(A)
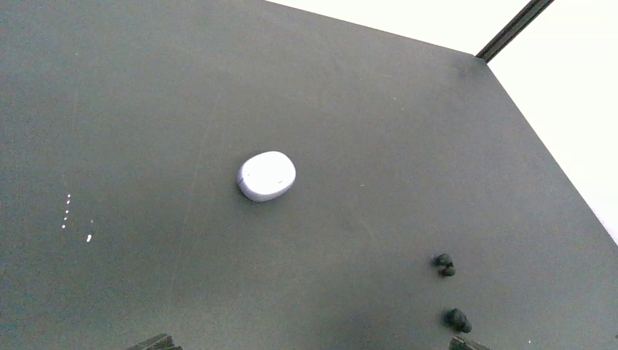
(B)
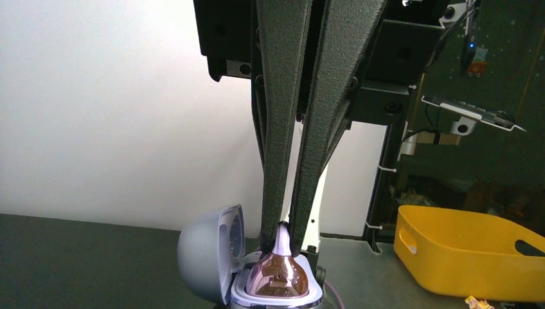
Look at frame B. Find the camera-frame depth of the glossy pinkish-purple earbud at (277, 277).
0.077 m.
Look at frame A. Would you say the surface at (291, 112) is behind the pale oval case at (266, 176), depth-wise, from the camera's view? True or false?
True.
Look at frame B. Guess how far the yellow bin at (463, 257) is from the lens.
0.531 m.
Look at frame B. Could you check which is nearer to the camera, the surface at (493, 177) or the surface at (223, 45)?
The surface at (223, 45).
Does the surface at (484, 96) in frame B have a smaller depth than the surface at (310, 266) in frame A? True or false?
False.
